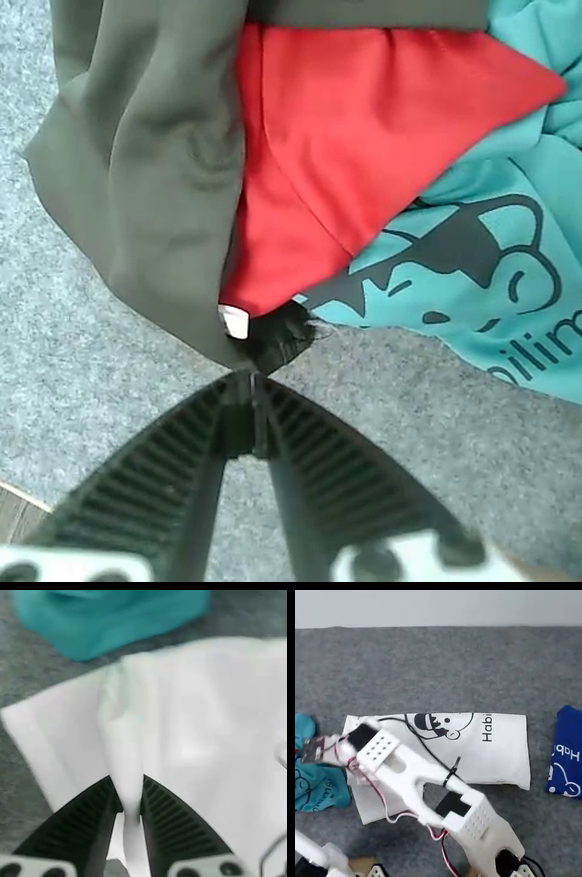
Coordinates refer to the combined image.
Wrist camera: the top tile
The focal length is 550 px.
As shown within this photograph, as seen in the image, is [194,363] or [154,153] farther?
[194,363]

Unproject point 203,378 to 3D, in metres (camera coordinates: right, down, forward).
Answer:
(-0.042, 0.042, 0.262)

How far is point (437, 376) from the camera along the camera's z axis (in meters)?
0.244

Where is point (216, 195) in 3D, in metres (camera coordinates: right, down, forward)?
(-0.025, -0.032, 0.181)

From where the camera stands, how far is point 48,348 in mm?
271

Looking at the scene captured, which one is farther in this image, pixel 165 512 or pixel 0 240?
pixel 0 240

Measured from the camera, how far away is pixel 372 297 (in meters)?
0.197

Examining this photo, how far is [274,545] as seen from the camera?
26.5cm

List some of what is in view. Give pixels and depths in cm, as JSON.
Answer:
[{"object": "olive shirt", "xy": [141, 183], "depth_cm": 18.3}]

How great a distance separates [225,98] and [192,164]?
0.94 inches

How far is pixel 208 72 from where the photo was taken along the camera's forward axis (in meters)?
0.160

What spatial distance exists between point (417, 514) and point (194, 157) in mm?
132

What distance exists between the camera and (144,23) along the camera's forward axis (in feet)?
0.541

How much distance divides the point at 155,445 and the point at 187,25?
0.378 feet

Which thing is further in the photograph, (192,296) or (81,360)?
(81,360)

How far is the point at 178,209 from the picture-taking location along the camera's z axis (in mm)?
183

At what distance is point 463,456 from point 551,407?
0.043m

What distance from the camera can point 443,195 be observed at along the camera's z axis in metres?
0.192
